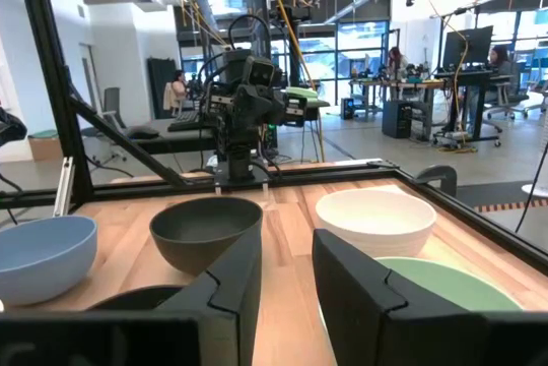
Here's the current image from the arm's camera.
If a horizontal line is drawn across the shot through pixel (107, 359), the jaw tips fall above it.
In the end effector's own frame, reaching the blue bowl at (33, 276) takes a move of 262 millimeters to the left, 165 millimeters down and 207 millimeters forward.
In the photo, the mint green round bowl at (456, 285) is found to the right of the gripper.
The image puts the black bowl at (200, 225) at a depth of 506 millimeters.
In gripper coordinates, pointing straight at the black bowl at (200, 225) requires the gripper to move down.
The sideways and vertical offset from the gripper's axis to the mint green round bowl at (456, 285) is 161 millimeters to the right and 126 millimeters down.
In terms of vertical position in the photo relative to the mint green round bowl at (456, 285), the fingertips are further up.
